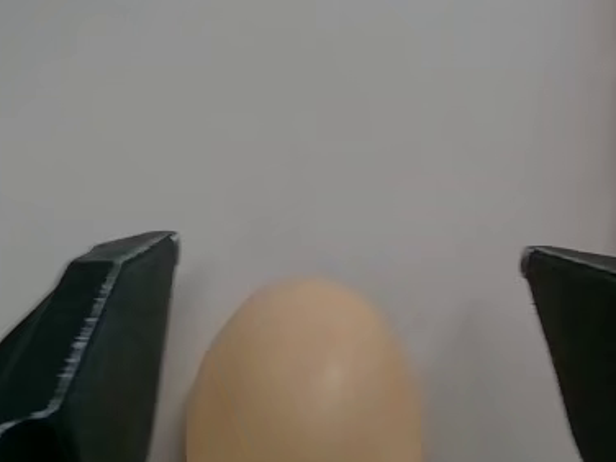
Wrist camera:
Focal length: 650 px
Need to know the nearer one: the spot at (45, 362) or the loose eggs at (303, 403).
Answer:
the spot at (45, 362)
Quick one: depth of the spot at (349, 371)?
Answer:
3.8 inches
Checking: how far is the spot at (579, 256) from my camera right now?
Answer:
3.6 inches
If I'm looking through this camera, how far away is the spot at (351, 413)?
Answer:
3.7 inches
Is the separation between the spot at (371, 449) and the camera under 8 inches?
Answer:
yes
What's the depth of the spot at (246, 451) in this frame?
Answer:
3.6 inches
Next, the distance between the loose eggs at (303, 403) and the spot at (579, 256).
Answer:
1.8 inches
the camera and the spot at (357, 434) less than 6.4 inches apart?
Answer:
yes
